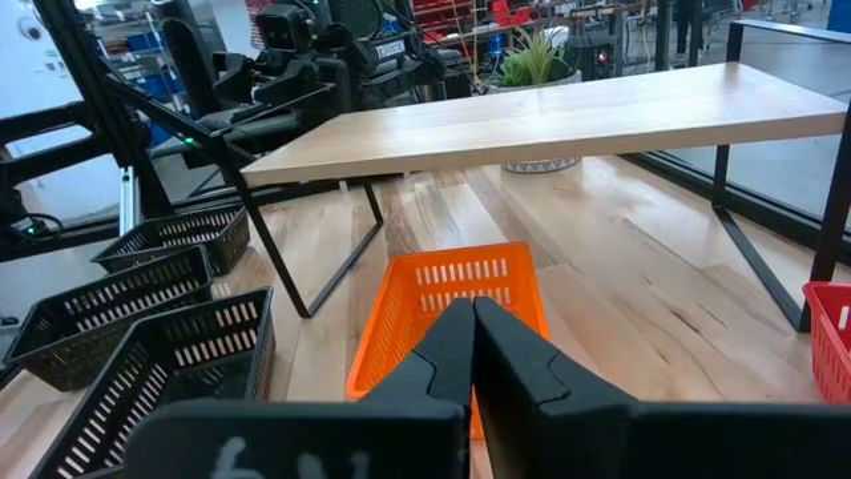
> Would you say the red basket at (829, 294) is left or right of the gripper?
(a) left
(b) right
(b) right
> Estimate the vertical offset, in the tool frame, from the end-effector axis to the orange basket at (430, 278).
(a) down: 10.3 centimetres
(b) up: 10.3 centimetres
(a) down: 10.3 centimetres
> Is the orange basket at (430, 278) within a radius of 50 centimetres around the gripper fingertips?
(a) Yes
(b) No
(a) Yes
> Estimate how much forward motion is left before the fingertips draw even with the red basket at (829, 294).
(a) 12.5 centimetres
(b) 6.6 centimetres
(a) 12.5 centimetres
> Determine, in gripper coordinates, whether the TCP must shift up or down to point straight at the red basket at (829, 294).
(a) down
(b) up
(a) down
